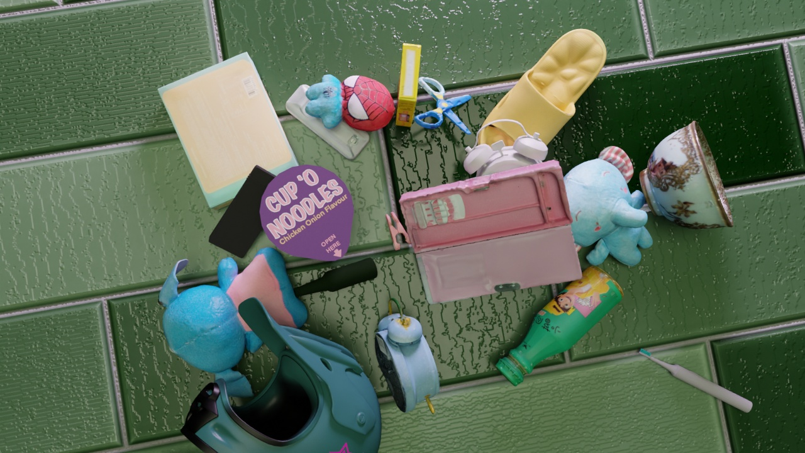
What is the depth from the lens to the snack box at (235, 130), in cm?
85.3
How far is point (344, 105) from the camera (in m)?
0.818
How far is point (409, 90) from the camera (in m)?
0.803
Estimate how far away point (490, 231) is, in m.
0.809
